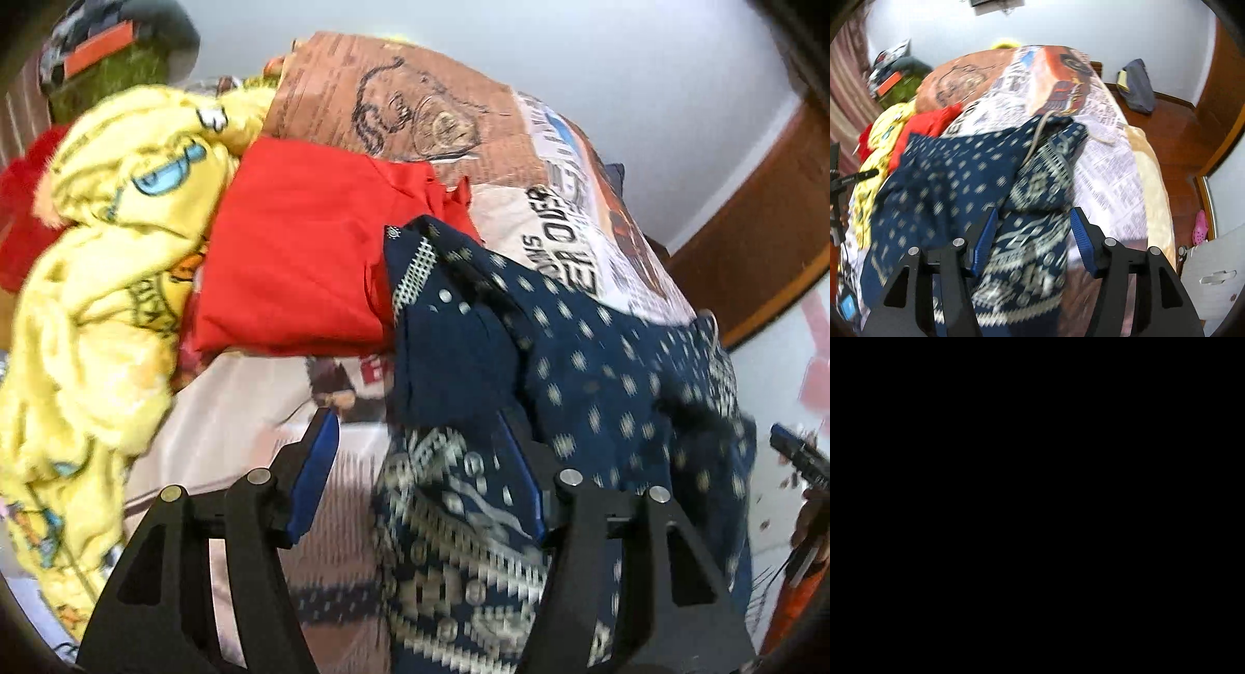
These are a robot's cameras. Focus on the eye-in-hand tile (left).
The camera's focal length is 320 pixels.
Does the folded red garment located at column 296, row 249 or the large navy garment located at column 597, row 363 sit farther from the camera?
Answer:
the folded red garment
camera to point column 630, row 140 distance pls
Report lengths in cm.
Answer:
about 111.0 cm
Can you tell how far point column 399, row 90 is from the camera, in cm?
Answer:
about 35.6 cm
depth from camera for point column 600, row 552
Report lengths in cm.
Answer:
about 4.6 cm
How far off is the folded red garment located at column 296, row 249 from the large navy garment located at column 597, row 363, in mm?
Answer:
about 238 mm
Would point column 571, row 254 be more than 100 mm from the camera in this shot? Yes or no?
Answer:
yes
